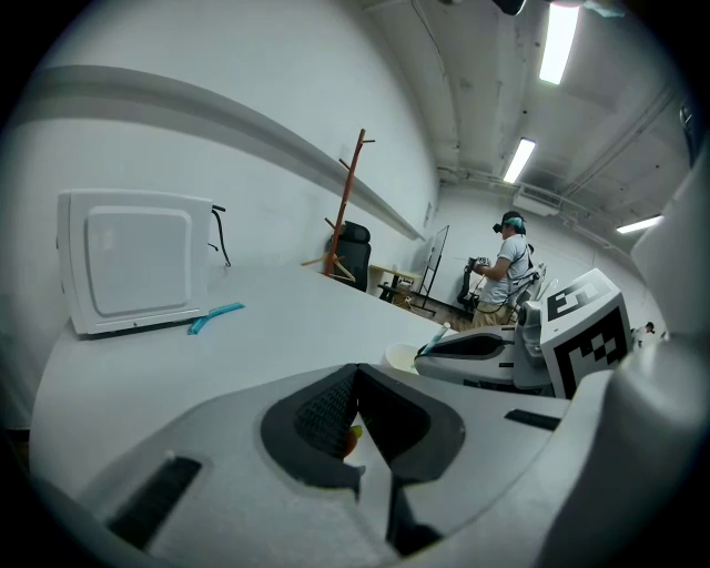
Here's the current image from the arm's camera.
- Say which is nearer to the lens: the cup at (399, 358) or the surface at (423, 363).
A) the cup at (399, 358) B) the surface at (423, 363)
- B) the surface at (423, 363)
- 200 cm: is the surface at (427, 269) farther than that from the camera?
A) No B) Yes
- B) Yes
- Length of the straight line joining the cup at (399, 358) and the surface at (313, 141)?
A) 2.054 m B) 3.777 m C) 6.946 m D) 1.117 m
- D) 1.117 m
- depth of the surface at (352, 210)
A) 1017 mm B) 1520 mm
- B) 1520 mm
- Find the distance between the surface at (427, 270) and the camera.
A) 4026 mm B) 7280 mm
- A) 4026 mm
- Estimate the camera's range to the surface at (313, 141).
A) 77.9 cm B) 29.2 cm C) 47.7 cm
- A) 77.9 cm
